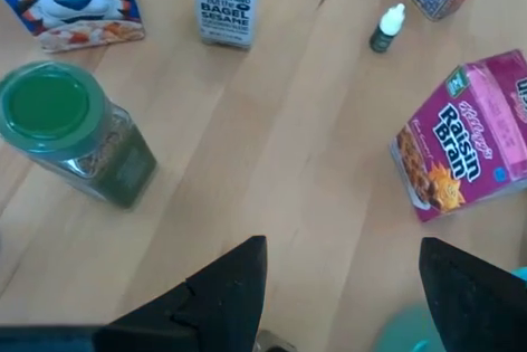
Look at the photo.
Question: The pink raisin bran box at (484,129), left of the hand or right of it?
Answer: right

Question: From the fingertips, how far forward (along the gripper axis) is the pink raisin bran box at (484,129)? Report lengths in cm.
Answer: 9.7 centimetres

